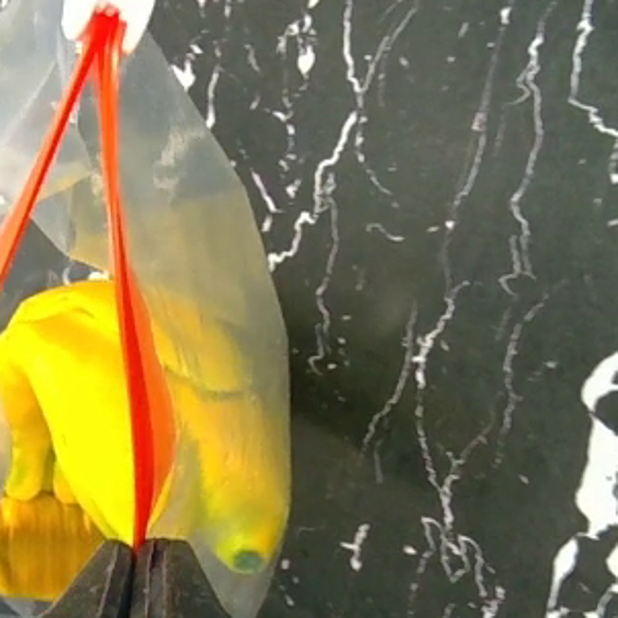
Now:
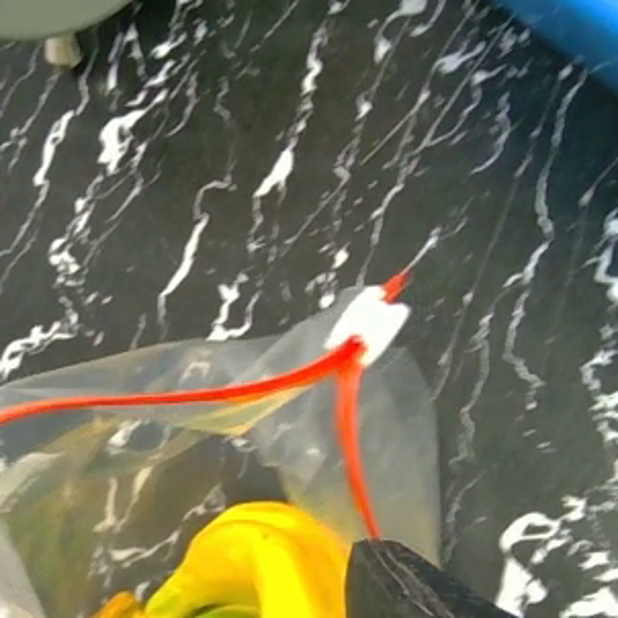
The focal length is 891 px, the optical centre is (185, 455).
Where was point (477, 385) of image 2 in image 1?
[530, 156]
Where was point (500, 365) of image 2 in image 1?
[564, 117]
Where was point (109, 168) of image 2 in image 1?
out of view
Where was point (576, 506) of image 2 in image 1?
out of view
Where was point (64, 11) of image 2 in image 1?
out of view
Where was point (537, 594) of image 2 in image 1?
out of view
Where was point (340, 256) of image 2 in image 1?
out of view
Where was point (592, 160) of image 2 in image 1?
out of view
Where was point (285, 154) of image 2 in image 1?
out of view
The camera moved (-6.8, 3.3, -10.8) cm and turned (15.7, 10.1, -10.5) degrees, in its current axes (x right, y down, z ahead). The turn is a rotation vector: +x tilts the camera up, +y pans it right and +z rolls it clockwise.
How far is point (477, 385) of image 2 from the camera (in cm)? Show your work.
Same point in image 1: (530, 156)
Lens distortion: small
Without the rotation = (530, 156) rotated by (-15.7, -10.1, 10.5) degrees = (371, 465)
Shift in x = 371 - 477 = -106 px
Pixels from centre = 371 - 185 = 186 px
Depth = (focal length · move right - pixels from centre · move ahead) / shift = (891 · (-6.8) - 186 · (-10.8)) / (-106) = (-6058.8 - (-2008.8)) / (-106) = -4050 / (-106) = 38.2 cm
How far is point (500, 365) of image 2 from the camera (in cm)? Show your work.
Same point in image 1: (564, 117)
Lens distortion: small
Without the rotation = (564, 117) rotated by (-15.7, -10.1, 10.5) degrees = (403, 438)
Shift in x = 403 - 500 = -97 px
Pixels from centre = 403 - 185 = 218 px
Depth = (focal length · move right - pixels from centre · move ahead) / shift = (891 · (-6.8) - 218 · (-10.8)) / (-97) = (-6058.8 - (-2354.4)) / (-97) = -3704.4 / (-97) = 38.2 cm
